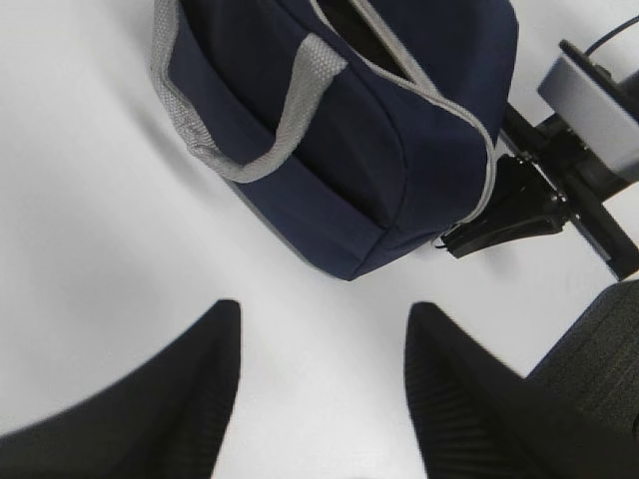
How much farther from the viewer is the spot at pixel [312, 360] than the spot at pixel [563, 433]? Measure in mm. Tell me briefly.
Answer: Roughly 270mm.
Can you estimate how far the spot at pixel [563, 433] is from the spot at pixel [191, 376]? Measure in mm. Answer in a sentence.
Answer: They're about 56mm apart.
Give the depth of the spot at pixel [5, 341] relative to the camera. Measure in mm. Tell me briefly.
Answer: Looks like 337mm.
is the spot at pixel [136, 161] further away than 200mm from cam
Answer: Yes
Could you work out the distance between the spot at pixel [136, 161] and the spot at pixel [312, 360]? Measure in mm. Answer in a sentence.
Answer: The distance is about 200mm.
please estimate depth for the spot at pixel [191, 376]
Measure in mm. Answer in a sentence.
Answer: The spot at pixel [191, 376] sits about 80mm away.
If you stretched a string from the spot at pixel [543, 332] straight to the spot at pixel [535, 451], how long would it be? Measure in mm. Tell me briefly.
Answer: 315mm or so.
